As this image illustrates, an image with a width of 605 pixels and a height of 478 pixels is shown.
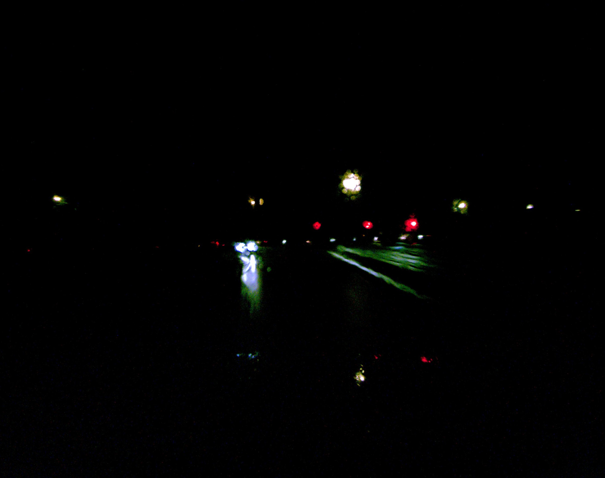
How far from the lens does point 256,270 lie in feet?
37.9

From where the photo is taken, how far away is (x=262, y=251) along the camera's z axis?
27.6m

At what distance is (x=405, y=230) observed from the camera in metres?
38.5

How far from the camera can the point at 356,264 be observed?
433 inches

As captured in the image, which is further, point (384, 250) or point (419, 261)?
point (384, 250)

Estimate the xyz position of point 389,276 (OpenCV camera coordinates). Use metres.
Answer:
(3.03, 1.22, 7.46)

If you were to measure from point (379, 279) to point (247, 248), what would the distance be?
19.4m

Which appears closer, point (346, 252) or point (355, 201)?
point (346, 252)

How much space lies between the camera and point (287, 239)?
2847 inches

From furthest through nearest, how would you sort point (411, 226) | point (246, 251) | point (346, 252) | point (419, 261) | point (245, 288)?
point (411, 226) → point (246, 251) → point (346, 252) → point (245, 288) → point (419, 261)

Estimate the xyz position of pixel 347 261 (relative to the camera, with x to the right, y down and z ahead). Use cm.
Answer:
(260, 121, 1262)

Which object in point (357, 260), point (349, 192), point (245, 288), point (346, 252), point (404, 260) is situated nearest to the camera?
point (404, 260)

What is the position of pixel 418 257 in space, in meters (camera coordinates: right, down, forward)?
(2.94, 0.41, 5.45)

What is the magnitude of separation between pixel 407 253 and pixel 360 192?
1153 cm

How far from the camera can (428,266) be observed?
5032 millimetres

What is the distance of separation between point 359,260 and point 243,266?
22.8 feet

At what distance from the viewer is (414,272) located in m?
5.79

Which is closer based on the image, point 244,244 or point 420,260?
point 420,260

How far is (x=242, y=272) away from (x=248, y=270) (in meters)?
0.34

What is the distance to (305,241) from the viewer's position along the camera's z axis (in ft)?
235

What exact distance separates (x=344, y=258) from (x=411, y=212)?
98.7 feet

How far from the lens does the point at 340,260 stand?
13658 millimetres

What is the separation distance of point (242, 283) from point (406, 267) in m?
5.98
